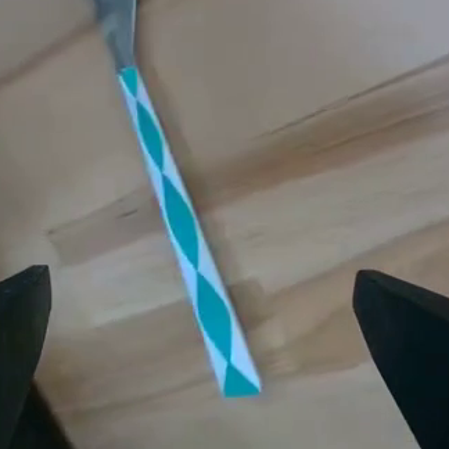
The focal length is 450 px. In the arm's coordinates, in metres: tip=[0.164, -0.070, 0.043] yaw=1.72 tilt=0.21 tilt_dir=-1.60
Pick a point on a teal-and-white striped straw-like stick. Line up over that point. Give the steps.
Teal-and-white striped straw-like stick: pixel (182, 232)
Going straight down, the gripper lands at: (221, 224)
Error right in the picture ≈ -0.012 m
Error up in the picture ≈ -0.002 m
Picture right, in the arm's axes = (cos(yaw), sin(yaw)) = (cos(1.72), sin(1.72)) = (-0.149, 0.989)
Picture up, in the arm's axes = (-sin(yaw), cos(yaw)) = (-0.989, -0.149)
Move = error right × picture right + error up × picture up = -0.012 × (-0.149, 0.989) + (-0.002) × (-0.989, -0.149) = (0.004, -0.012) m
Goal = tip + move = (0.164, -0.070) + (0.004, -0.012) = (0.168, -0.082) m
Distance to move = √(0.004² + (-0.012)²) = 0.013 m
Lined up to begin with (within 0.02 m)? 0.013 < 0.02, so yes
